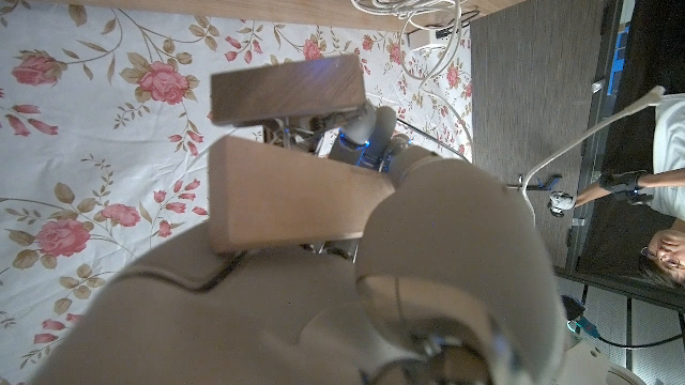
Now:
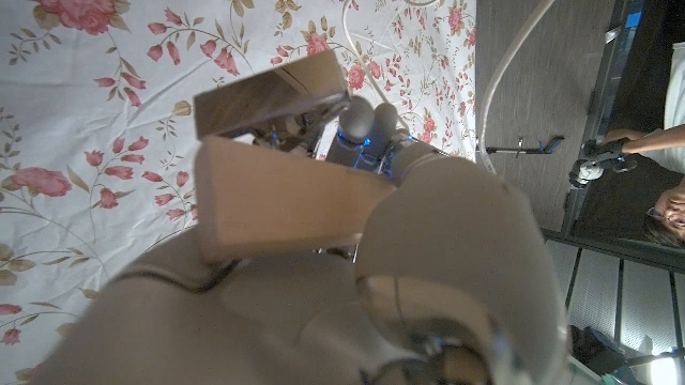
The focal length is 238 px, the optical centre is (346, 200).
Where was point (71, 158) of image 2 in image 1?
[143, 197]
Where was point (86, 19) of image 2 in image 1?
[168, 94]
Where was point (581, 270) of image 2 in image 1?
[588, 307]
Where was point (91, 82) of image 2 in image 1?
[165, 139]
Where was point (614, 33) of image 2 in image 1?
[600, 85]
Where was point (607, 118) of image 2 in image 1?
[601, 158]
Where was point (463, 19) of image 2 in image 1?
[460, 76]
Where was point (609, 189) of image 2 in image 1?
[610, 227]
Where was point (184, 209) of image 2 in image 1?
hidden
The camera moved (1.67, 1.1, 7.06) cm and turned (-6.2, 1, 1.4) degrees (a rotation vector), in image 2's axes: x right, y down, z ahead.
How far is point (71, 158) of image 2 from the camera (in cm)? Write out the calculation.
In image 1: (143, 197)
Lens distortion: small
With the camera's turn undone = (143, 197) rotated by (6.2, -1, -1.4) degrees = (134, 176)
Parallax in x = 134 - 71 = 63 px
Pixels from centre = 134 - 346 = -212 px
Depth = (focal length × move right - pixels from centre × move ahead) / parallax = (238 × 1.67 - (-212) × 7.06) / 63 = (397.46 - (-1496.72)) / 63 = 1894.18 / 63 = 30.1 cm
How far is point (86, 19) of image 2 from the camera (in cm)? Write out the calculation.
In image 1: (168, 94)
Lens distortion: small, but non-square pixels can throw off triangulation
Depth by eye ≈ 28.4 cm
